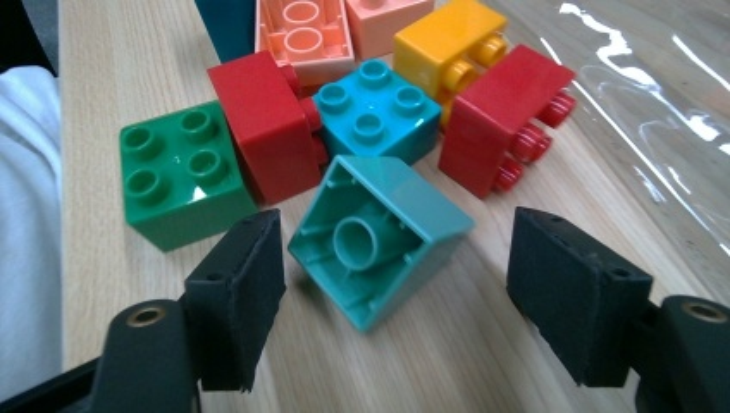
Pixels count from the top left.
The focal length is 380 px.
viewer distance to pixel (321, 250) (cm): 10.4
depth of pixel (54, 147) (cm): 17.7
depth at pixel (605, 148) (cm): 12.8
pixel (195, 293) depth (from camera) (cm): 6.0
